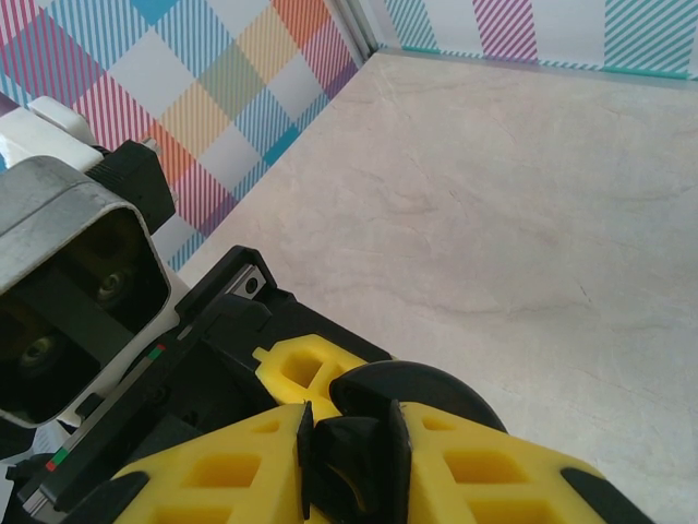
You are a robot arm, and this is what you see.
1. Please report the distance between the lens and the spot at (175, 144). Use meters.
0.667 meters
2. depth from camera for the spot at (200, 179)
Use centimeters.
71.8 centimeters
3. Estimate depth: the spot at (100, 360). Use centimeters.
9.8 centimeters
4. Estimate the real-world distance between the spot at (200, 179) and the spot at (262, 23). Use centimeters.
26.9 centimeters
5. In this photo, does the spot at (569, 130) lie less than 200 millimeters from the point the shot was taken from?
nope
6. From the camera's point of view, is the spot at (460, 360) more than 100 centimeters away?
nope
